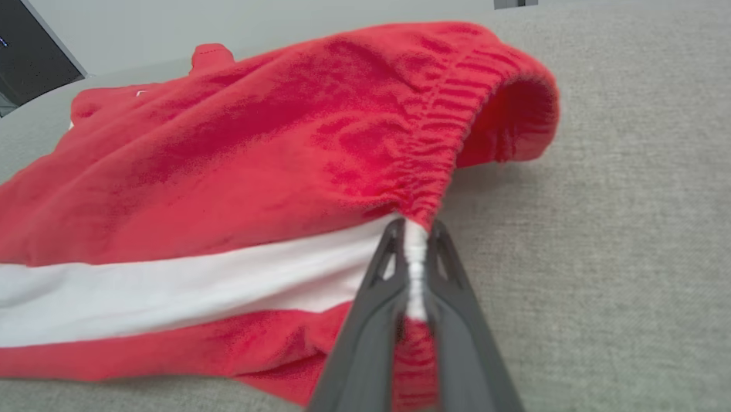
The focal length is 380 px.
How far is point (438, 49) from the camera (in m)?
0.111
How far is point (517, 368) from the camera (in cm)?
10.0
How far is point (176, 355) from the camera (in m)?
0.119
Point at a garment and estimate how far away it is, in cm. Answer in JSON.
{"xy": [162, 255], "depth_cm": 13.2}
